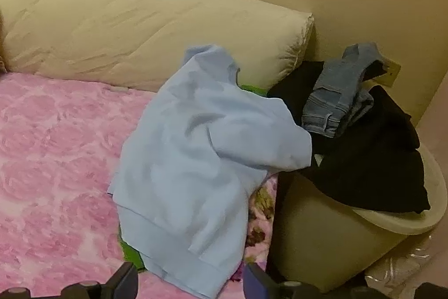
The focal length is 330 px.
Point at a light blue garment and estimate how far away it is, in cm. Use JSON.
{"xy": [206, 140], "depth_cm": 62.6}
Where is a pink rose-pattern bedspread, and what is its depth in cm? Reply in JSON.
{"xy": [11, 204], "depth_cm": 61.7}
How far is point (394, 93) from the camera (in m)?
0.918
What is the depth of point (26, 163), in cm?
68.2
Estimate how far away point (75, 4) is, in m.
0.756
